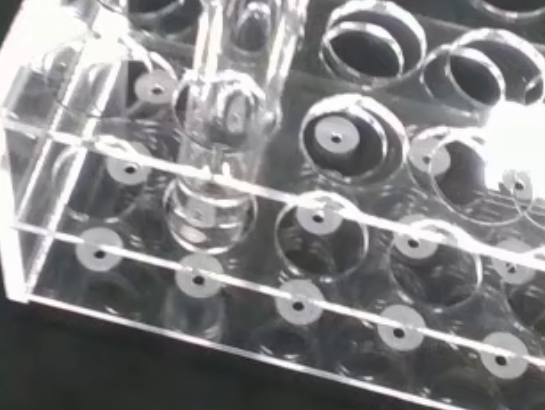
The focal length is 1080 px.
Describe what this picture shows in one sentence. A close view of a clear plastic rack with rows of round holes, with one clear tube standing in it on the left and a dark surface underneath.
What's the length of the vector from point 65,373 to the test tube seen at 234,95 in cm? Around 8.3 centimeters.
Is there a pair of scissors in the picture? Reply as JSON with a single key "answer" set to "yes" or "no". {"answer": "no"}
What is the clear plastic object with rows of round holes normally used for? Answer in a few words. Holding test tubes upright
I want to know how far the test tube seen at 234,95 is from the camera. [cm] Close to 19.9 centimeters.
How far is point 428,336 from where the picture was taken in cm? Roughly 25.5 centimeters from the viewpoint.
